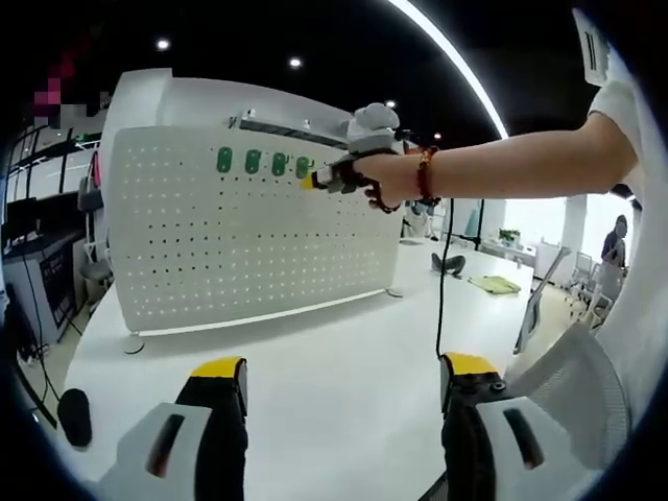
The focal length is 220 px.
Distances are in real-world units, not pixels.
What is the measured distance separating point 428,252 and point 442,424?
1.318 metres

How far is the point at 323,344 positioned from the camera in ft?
1.261

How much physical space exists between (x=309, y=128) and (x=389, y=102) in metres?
1.820

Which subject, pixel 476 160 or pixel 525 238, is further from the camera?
pixel 525 238

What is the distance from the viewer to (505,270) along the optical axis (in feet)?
3.622

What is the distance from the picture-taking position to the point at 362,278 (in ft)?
1.960

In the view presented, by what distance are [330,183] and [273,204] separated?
0.423 feet

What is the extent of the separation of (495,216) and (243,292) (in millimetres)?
5842

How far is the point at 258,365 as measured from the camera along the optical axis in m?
0.302

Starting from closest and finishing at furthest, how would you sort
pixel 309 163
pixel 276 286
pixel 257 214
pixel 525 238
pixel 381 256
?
1. pixel 257 214
2. pixel 309 163
3. pixel 276 286
4. pixel 381 256
5. pixel 525 238

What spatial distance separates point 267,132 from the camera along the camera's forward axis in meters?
2.143

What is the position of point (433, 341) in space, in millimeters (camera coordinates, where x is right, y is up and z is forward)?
(200, -182, 412)

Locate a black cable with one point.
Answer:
[443,276]

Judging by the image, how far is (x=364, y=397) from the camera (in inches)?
10.51

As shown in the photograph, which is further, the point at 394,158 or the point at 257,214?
the point at 257,214

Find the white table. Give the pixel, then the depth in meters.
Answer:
[334, 355], 0.358 meters

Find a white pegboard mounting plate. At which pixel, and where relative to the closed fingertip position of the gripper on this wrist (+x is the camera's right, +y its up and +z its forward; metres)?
(251,240), offset (-0.160, 0.078, 0.259)

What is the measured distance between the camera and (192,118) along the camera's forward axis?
180.1 cm

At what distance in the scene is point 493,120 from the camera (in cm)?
213.5

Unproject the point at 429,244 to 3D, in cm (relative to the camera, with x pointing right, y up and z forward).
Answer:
(74.7, 9.2, 172.5)

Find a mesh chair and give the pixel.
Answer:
(585,386)
